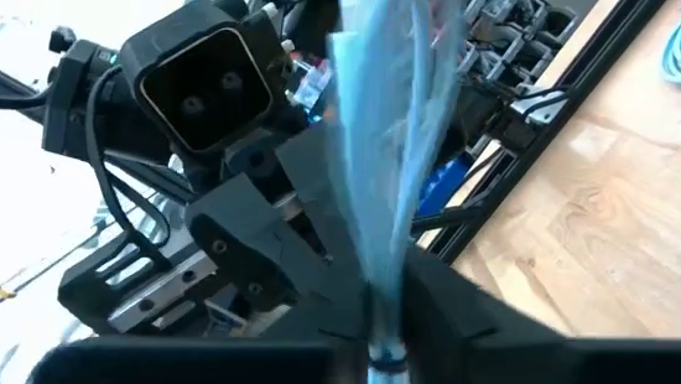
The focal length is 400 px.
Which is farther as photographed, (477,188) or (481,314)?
(477,188)

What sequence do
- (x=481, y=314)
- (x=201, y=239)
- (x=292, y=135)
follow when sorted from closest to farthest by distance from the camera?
(x=481, y=314)
(x=201, y=239)
(x=292, y=135)

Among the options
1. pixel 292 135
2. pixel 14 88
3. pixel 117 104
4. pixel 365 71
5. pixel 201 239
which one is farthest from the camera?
pixel 14 88

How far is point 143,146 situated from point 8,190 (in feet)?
11.111

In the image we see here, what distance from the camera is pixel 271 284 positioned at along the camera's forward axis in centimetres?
15.9

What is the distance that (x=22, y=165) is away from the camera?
9.357 feet

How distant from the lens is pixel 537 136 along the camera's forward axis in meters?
0.598

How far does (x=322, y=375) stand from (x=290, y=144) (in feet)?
0.414

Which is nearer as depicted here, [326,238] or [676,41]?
[326,238]

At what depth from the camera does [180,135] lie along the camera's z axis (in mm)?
166

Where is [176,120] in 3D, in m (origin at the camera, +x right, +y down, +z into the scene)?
(-0.067, -0.029, 0.162)

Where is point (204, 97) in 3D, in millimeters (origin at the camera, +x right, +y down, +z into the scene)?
(-56, -39, 163)

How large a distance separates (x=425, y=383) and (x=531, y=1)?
2420 mm

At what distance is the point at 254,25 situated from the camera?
162 millimetres

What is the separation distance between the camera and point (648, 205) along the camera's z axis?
0.380 meters

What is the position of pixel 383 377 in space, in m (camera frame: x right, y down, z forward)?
(0.010, 0.045, 0.097)

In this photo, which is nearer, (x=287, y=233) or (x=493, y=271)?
(x=287, y=233)

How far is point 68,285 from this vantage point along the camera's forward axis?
0.511 feet

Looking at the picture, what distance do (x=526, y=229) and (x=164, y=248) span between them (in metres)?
0.486

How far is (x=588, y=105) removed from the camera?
557mm

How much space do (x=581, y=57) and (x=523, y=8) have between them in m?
1.755

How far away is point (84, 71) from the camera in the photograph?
205 millimetres

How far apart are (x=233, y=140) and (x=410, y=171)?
106mm
